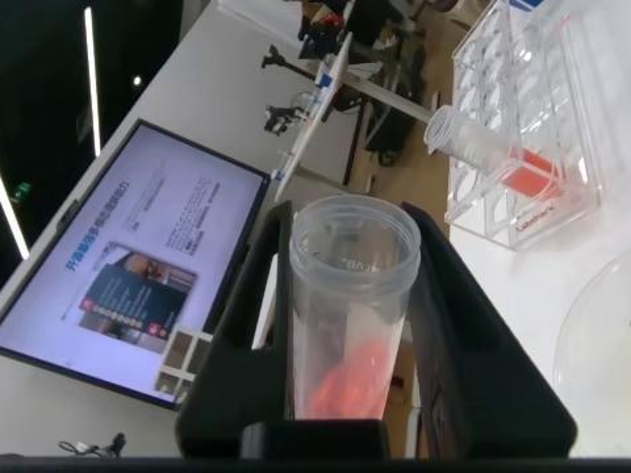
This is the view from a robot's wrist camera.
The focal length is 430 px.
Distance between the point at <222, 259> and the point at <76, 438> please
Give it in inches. 55.3 in.
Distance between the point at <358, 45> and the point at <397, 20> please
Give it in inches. 20.1 in.
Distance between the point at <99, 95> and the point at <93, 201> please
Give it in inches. 120.7 in.
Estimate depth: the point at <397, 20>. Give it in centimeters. 355.0 cm.
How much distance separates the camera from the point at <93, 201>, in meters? 2.955 m.
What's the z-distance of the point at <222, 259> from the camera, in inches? 120.4 in.
